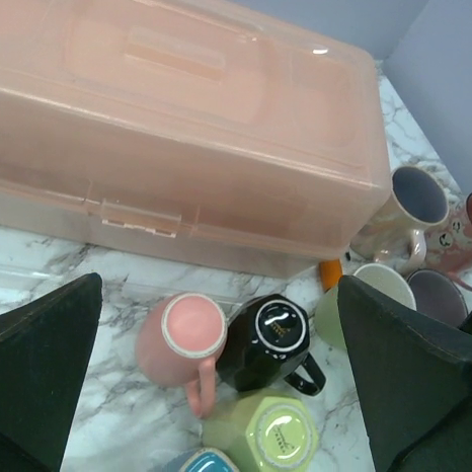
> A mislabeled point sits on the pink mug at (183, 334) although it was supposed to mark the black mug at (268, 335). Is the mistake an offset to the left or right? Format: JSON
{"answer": "left"}
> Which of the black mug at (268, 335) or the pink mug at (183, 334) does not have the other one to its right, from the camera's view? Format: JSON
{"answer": "the black mug"}
